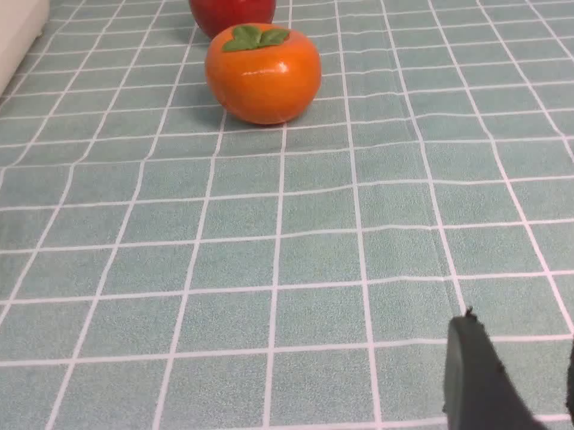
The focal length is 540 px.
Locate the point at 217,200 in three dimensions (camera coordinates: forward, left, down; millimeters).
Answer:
(351, 45, -9)

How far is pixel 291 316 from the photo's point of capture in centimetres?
27.4

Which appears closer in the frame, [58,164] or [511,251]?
[511,251]

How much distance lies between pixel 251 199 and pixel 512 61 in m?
0.258

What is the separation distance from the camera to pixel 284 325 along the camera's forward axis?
270mm

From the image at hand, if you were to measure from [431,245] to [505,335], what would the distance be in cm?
6.7

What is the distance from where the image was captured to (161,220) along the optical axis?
343 mm

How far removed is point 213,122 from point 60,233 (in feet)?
0.458

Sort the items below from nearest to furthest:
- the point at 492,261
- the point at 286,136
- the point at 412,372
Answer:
the point at 412,372 → the point at 492,261 → the point at 286,136

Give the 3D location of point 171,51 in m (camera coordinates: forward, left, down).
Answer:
(0.525, 0.109, -0.155)

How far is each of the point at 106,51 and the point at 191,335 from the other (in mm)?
370

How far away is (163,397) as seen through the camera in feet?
0.818

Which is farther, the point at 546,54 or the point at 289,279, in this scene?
the point at 546,54

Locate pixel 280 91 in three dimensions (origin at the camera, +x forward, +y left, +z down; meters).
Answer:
(0.373, 0.005, -0.085)

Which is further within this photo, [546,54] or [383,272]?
[546,54]

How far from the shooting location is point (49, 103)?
475 mm

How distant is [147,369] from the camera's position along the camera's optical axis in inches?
10.31

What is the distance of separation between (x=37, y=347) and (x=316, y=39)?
0.363 metres

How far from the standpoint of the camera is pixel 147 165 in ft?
1.276

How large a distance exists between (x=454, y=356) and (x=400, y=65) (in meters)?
0.397

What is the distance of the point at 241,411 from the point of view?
0.783ft

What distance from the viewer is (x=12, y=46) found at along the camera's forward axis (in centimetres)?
47.4

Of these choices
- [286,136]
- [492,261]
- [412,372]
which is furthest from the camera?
[286,136]
